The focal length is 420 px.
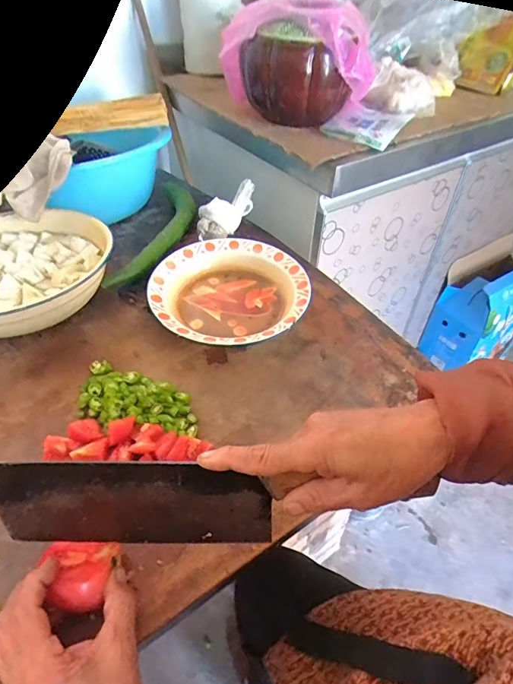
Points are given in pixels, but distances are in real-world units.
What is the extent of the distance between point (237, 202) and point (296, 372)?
33.5cm

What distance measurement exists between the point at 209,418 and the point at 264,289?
0.217 metres

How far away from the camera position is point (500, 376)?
0.285 m

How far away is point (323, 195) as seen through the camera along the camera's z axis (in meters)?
0.673

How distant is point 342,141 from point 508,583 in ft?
3.192

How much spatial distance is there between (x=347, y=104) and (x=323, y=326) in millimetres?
397

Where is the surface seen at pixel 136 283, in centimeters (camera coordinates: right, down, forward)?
(-16.9, -8.1, 59.7)

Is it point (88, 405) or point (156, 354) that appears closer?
point (88, 405)

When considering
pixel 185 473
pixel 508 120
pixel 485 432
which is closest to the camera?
pixel 485 432

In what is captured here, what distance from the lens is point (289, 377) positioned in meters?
0.509

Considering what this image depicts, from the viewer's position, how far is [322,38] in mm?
596

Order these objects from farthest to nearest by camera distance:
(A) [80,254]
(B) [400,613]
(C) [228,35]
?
(C) [228,35], (A) [80,254], (B) [400,613]

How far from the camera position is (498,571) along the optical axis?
0.935m

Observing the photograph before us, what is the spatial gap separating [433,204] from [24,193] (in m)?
0.746

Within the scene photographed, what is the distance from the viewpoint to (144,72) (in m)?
0.900

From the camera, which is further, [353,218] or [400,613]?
[353,218]

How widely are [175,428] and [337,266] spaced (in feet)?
1.603

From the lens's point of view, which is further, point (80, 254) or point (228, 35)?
point (228, 35)

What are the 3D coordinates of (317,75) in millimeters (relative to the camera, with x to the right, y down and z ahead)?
(87, -382, 613)

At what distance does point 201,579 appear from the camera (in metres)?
0.361

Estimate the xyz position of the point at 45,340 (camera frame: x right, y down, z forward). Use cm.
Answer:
(-26.5, -0.1, 53.2)

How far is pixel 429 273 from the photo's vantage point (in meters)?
1.050

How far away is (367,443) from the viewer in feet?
0.849
